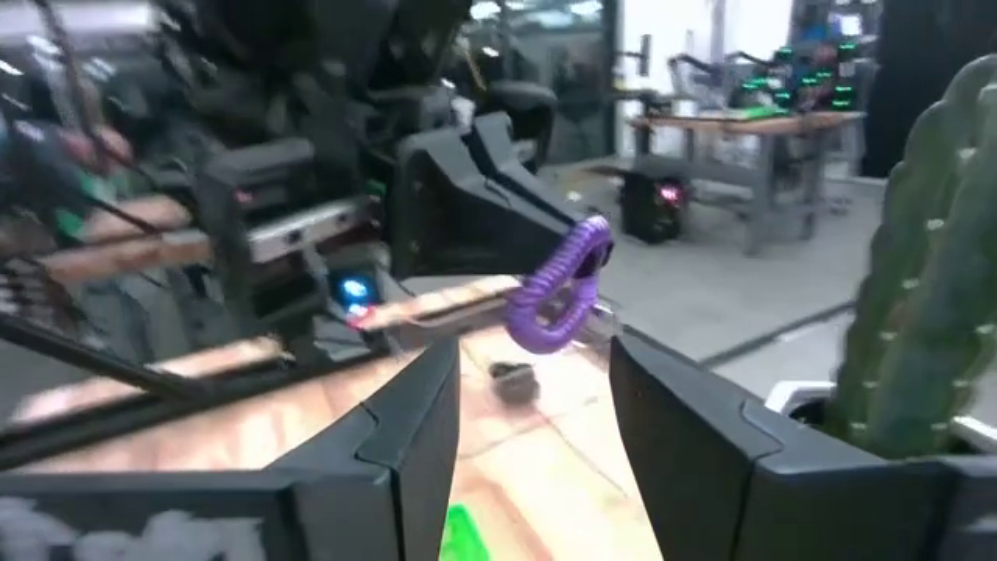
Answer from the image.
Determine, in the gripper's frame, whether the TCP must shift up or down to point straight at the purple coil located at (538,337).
Move down.
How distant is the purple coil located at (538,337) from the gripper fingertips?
The gap is 57 millimetres.
